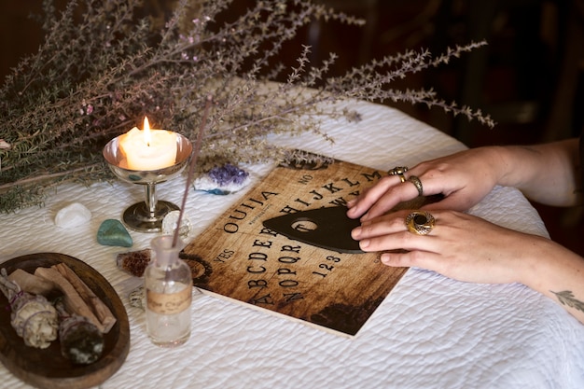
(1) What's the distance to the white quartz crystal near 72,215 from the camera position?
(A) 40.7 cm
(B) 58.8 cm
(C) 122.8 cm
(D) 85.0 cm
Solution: C
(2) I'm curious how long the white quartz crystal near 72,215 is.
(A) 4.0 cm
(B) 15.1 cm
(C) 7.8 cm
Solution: A
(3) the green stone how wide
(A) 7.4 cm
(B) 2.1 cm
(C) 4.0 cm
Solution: C
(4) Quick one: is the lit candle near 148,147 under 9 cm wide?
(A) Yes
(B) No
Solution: A
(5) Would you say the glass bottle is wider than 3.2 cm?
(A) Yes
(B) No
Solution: A
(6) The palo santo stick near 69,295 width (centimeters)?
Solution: 1.3 cm.
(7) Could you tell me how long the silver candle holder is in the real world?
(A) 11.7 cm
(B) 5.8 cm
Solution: A
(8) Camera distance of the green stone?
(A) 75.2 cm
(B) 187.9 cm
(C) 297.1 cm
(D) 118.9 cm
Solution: D
